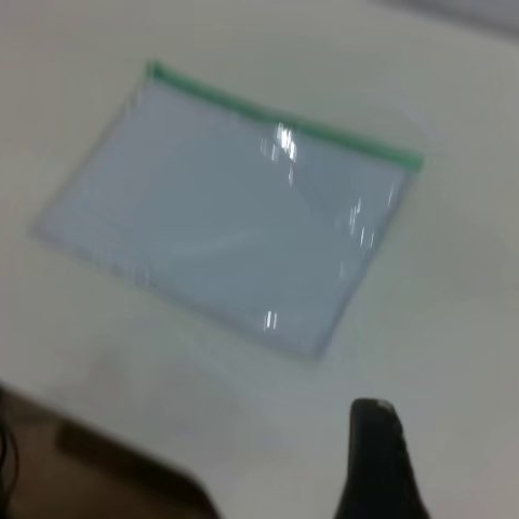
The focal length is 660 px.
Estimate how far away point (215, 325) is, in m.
0.599
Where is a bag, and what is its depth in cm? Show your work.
Location: (230, 207)
Endpoints: (102, 138), (369, 263)
Size in pixels = sqrt((369 - 102)^2 + (263 - 138)^2) = 295 px
Physical size: about 31.0 cm
Distance from the camera = focal length * physical size / size in pixels = 660 * 31.0 / 295 = 69.4 cm
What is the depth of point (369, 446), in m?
0.104
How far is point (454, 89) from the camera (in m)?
0.691
